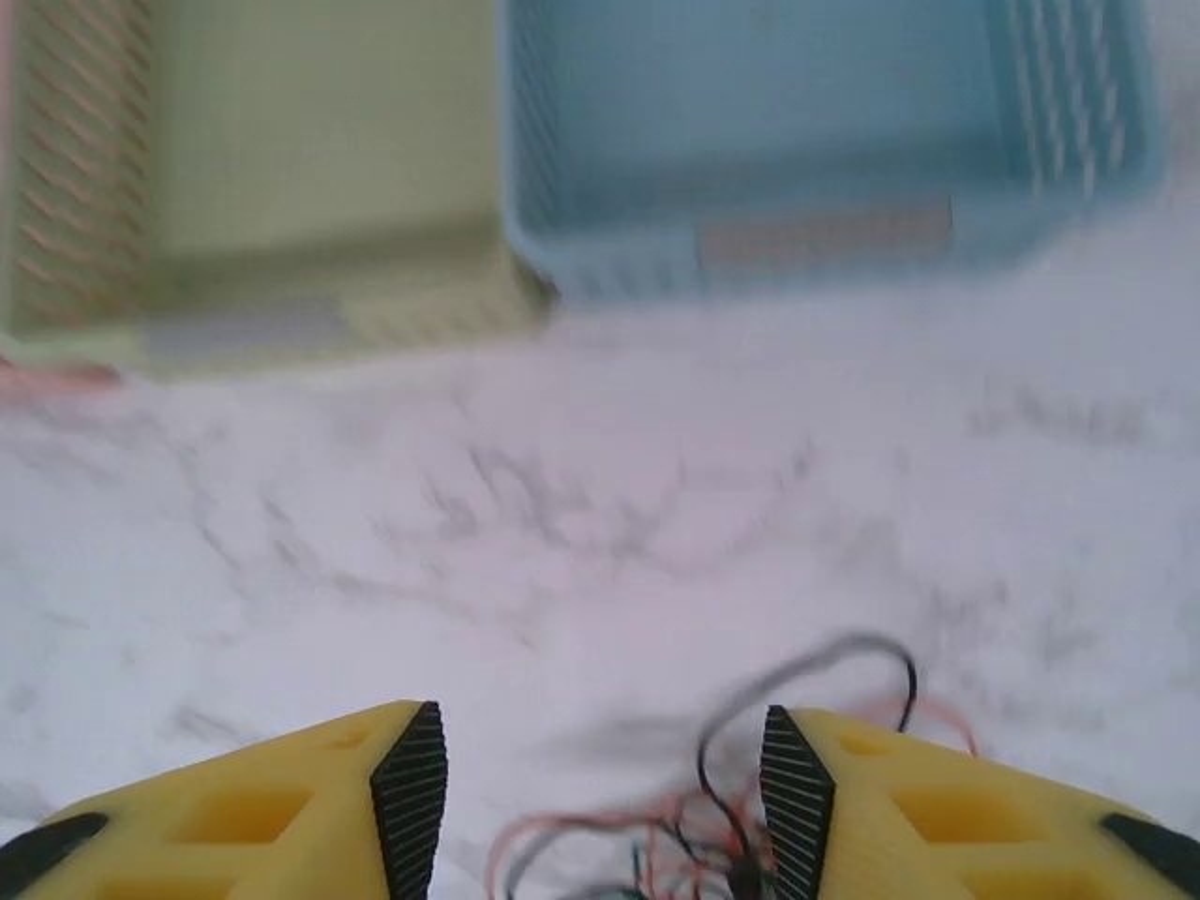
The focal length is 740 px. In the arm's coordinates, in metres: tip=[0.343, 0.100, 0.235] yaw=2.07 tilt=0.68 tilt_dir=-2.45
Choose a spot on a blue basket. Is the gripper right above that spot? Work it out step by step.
Blue basket: pixel (702, 145)
Where the gripper would land: (686, 653)
Error right in the image ≈ 0.011 m
Error up in the image ≈ 0.222 m
Image right, in the arm's axes = (cos(yaw), sin(yaw)) = (cos(2.07), sin(2.07)) = (-0.479, 0.878)
Image up, in the arm's axes = (-sin(yaw), cos(yaw)) = (-0.878, -0.479)
Move = error right × image right + error up × image up = 0.011 × (-0.479, 0.878) + 0.222 × (-0.878, -0.479) = (-0.200, -0.097) m
New position = tip + move = (0.343, 0.100) + (-0.200, -0.097) = (0.143, 0.003) m
Distance to move = √((-0.200)² + (-0.097)²) = 0.222 m
Lined up (within 0.02 m)? 0.222 ≥ 0.02, so no
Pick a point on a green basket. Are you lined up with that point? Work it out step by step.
Green basket: pixel (252, 182)
Where the gripper would land: (686, 653)
Error right in the image ≈ -0.210 m
Error up in the image ≈ 0.224 m
Image right, in the arm's axes = (cos(yaw), sin(yaw)) = (cos(2.07), sin(2.07)) = (-0.479, 0.878)
Image up, in the arm's axes = (-sin(yaw), cos(yaw)) = (-0.878, -0.479)
Move = error right × image right + error up × image up = -0.210 × (-0.479, 0.878) + 0.224 × (-0.878, -0.479) = (-0.096, -0.292) m
New position = tip + move = (0.343, 0.100) + (-0.096, -0.292) = (0.247, -0.192) m
Distance to move = √((-0.096)² + (-0.292)²) = 0.307 m
Lined up (within 0.02 m)? 0.307 ≥ 0.02, so no
